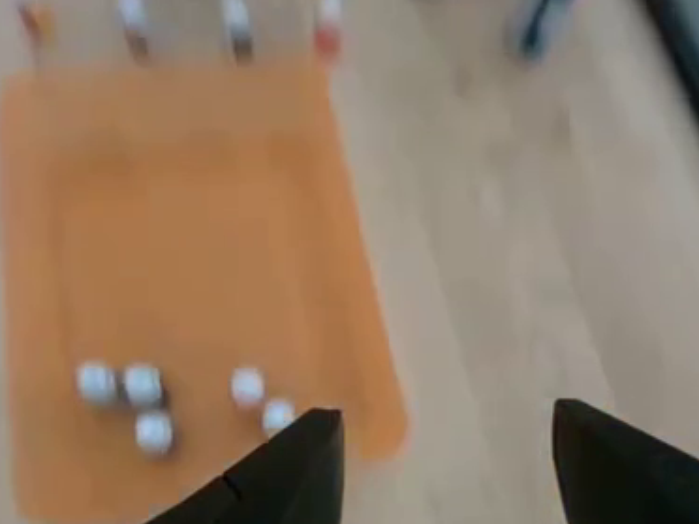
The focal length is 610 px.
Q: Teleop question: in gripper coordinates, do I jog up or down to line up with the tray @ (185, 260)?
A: down
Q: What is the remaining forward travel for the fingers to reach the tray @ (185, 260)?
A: 28.8 centimeters
